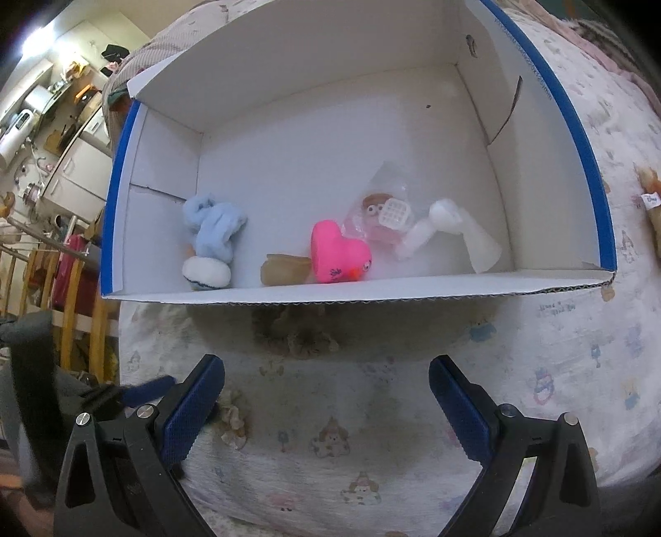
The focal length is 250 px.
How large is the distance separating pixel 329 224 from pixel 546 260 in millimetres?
149

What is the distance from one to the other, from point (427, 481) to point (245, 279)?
233mm

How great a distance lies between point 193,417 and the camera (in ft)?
0.249

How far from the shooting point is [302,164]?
0.219 m

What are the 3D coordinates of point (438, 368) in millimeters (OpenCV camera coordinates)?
(47, 35, 99)

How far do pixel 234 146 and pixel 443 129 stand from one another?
0.226m

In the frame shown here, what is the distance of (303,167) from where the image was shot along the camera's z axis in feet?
0.716

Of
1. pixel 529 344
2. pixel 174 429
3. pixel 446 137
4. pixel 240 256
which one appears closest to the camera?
pixel 174 429

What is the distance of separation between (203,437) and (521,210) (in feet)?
1.099

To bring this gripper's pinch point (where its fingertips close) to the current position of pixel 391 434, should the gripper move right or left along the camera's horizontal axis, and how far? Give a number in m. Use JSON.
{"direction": "right", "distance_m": 0.044}

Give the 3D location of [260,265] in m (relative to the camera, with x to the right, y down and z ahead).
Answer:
(-0.064, -0.019, 0.230)

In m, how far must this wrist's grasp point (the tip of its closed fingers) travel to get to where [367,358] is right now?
0.058

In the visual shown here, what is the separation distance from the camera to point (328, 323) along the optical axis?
19.4 centimetres

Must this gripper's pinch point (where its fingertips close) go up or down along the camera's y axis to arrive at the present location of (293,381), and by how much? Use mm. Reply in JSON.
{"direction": "down", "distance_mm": 39}

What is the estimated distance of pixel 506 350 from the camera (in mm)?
143

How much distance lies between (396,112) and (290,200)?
5.13 inches

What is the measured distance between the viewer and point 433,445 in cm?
14.1

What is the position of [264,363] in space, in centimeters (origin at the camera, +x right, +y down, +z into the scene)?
(-5.5, 6.6, 20.5)

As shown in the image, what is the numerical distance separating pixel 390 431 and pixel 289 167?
24.2 centimetres

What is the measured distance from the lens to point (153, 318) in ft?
0.894

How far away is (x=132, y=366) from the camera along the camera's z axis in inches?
10.33

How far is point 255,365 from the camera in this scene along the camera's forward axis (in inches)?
8.20

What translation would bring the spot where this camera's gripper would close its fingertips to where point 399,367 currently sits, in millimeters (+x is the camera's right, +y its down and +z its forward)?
(49, 21, 39)

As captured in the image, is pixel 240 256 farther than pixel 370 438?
Yes

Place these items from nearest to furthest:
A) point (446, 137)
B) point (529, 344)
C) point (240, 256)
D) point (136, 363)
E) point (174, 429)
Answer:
point (174, 429), point (529, 344), point (446, 137), point (240, 256), point (136, 363)

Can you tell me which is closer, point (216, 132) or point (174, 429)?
point (174, 429)
